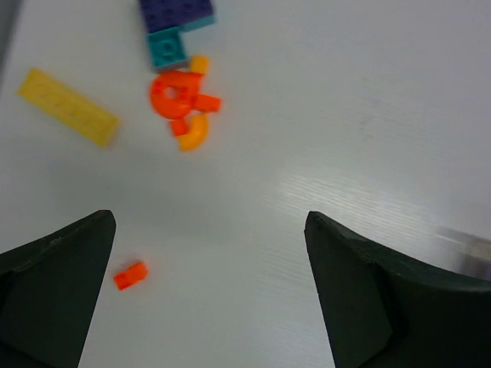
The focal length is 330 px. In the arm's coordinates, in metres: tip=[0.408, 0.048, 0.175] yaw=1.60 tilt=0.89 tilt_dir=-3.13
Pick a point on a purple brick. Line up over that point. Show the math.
Purple brick: at (172, 6)
Spot straight below the gripper: (214, 199)
Gap right in the picture ≈ -0.035 m
Gap up in the picture ≈ 0.172 m
Picture right, in the arm's axes = (cos(yaw), sin(yaw)) = (cos(1.60), sin(1.60)) = (-0.029, 1.000)
Picture up, in the arm's axes = (-sin(yaw), cos(yaw)) = (-1.000, -0.029)
Move = gap right × picture right + gap up × picture up = -0.035 × (-0.029, 1.000) + 0.172 × (-1.000, -0.029) = (-0.171, -0.040) m
Target = tip + move = (0.408, 0.048) + (-0.171, -0.040) = (0.237, 0.008) m
Distance to move = √((-0.171)² + (-0.040)²) = 0.176 m
Lined up to begin with (within 0.02 m)? 0.176 ≥ 0.02, so no
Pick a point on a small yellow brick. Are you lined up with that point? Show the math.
Small yellow brick: at (40, 90)
Spot straight below the gripper: (214, 199)
Gap right in the picture ≈ -0.165 m
Gap up in the picture ≈ 0.106 m
Picture right, in the arm's axes = (cos(yaw), sin(yaw)) = (cos(1.60), sin(1.60)) = (-0.029, 1.000)
Picture up, in the arm's axes = (-sin(yaw), cos(yaw)) = (-1.000, -0.029)
Move = gap right × picture right + gap up × picture up = -0.165 × (-0.029, 1.000) + 0.106 × (-1.000, -0.029) = (-0.101, -0.168) m
Target = tip + move = (0.408, 0.048) + (-0.101, -0.168) = (0.307, -0.120) m
Distance to move = √((-0.101)² + (-0.168)²) = 0.196 m
Lined up (within 0.02 m)? 0.196 ≥ 0.02, so no
